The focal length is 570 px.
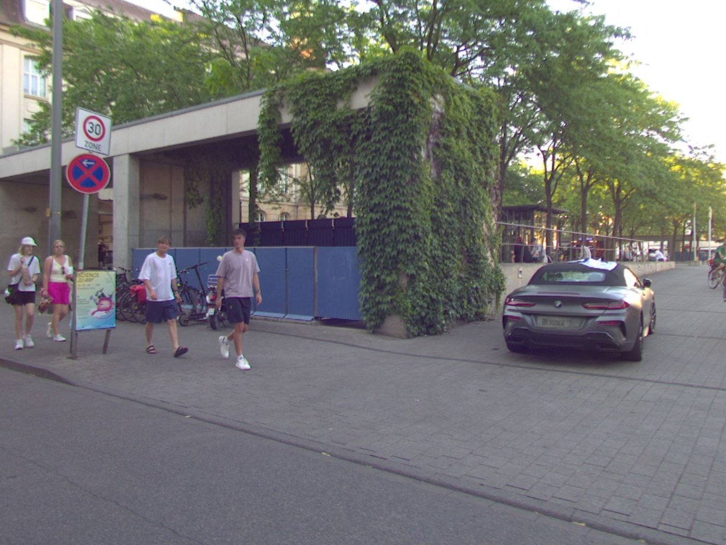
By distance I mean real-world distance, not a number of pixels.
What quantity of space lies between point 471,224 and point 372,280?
9.06 feet

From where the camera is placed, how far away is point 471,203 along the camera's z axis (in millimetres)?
12086

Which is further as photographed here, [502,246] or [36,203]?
[36,203]

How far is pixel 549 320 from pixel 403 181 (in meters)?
3.66

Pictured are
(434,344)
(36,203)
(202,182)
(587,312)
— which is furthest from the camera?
(36,203)

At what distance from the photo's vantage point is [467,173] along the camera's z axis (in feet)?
39.1

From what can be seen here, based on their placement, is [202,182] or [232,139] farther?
[202,182]

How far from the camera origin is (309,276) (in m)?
11.7

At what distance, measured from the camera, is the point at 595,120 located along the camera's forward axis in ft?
51.2

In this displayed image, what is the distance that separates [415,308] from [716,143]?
1464 inches

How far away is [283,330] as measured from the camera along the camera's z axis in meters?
11.1

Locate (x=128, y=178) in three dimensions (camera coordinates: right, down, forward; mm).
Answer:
(-6491, -2537, 15720)

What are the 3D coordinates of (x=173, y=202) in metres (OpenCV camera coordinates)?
(-5.85, -2.11, 17.51)

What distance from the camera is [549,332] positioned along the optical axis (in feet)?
25.4

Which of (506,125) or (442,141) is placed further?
(506,125)

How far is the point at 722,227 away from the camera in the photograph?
2383 inches

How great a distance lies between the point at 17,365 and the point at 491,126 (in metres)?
10.1

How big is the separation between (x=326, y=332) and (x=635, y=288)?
17.9ft

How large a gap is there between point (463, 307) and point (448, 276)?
781 mm

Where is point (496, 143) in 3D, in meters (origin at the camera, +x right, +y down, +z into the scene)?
(3.12, -2.92, 13.07)

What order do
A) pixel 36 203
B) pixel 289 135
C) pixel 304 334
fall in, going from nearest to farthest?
pixel 304 334 → pixel 289 135 → pixel 36 203

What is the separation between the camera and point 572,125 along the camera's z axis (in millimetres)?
15974

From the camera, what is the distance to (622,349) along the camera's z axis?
741cm
